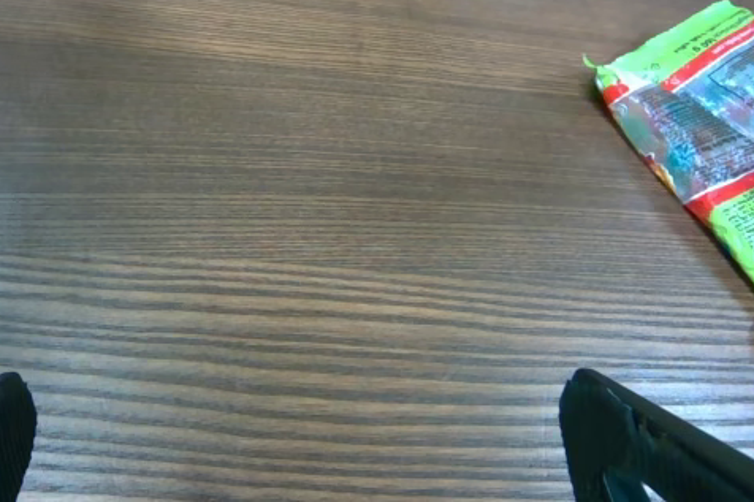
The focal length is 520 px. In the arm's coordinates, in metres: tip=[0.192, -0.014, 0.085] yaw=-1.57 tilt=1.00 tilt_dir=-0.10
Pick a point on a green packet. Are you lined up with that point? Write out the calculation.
Green packet: pixel (705, 91)
Going straight down, the gripper lands at: (254, 456)
Error right in the image ≈ 0.249 m
Error up in the image ≈ 0.196 m
Image right, in the arm's axes = (cos(yaw), sin(yaw)) = (cos(-1.57), sin(-1.57)) = (0.001, -1.000)
Image up, in the arm's axes = (-sin(yaw), cos(yaw)) = (1.000, 0.001)
Move = error right * image right + error up * image up = 0.249 * (0.001, -1.000) + 0.196 * (1.000, 0.001) = (0.196, -0.249) m
Target = tip + move = (0.192, -0.014) + (0.196, -0.249) = (0.388, -0.263) m
Distance to move = sqrt(0.196^2 + (-0.249)^2) = 0.317 m
Lined up (within 0.02 m)? 0.317 >= 0.02, so no
